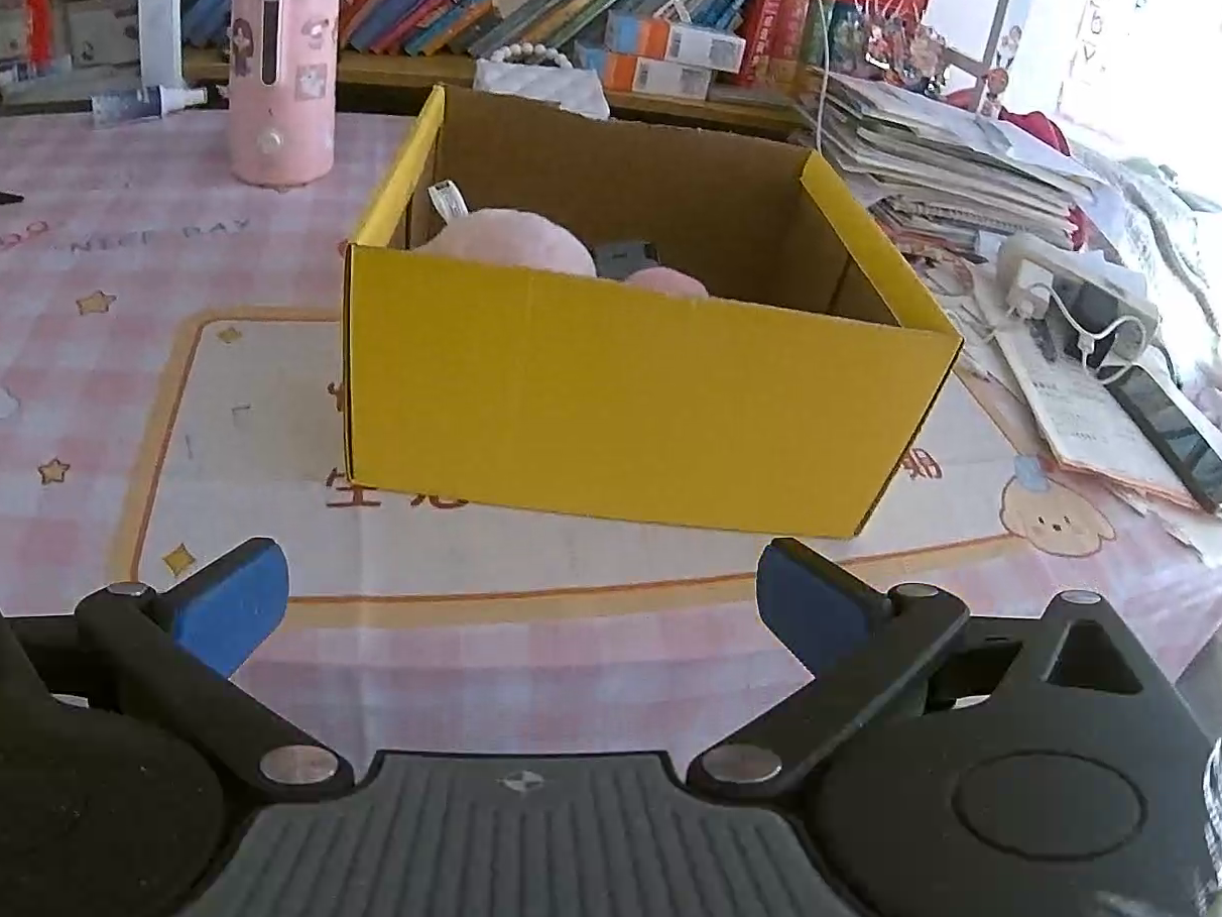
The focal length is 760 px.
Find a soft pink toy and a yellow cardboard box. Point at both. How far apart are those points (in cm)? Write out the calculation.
Soft pink toy: pixel (492, 235), depth ≈ 30.2 cm
Yellow cardboard box: pixel (766, 404), depth ≈ 28.2 cm
Difference in the image plane ≈ 12.7 cm
Depth difference = 30.2 − 28.2 = 2.0 cm
Straight-line distance = √(difference in the image plane² + depth difference²) = √(12.7² + 2.0²) = 12.9 cm
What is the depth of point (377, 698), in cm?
24.4
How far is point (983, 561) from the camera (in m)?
0.329
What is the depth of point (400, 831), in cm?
4.9
